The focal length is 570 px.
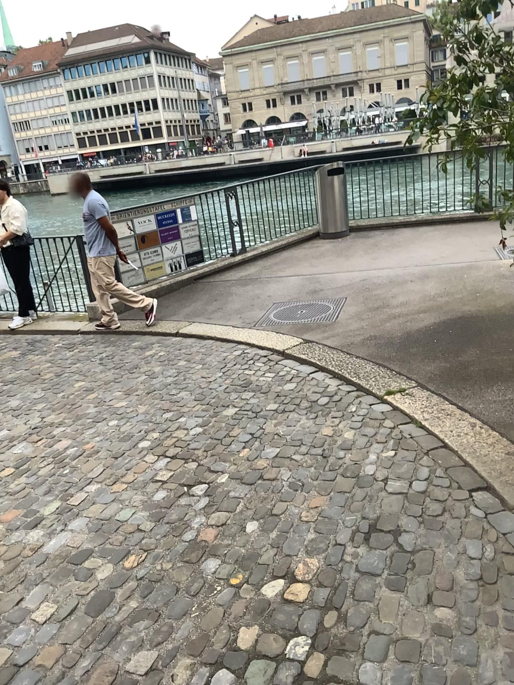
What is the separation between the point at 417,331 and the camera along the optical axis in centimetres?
477

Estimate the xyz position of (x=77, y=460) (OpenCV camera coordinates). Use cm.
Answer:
(-108, 76, 345)

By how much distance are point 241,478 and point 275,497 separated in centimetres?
29

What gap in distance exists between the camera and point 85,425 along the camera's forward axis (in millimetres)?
3961

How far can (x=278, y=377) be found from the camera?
4.50 m

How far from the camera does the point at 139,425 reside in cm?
386

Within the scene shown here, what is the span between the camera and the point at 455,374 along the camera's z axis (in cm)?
393

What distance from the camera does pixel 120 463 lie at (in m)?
3.36

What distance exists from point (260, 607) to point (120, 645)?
51 centimetres

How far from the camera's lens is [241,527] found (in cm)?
260

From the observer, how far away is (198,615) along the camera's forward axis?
211 centimetres

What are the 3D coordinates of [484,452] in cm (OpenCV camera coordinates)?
(119, 61, 296)

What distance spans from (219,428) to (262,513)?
1053mm

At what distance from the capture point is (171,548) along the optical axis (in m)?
2.51

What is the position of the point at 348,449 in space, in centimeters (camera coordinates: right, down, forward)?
(52, 64, 319)

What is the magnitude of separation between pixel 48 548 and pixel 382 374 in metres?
2.54
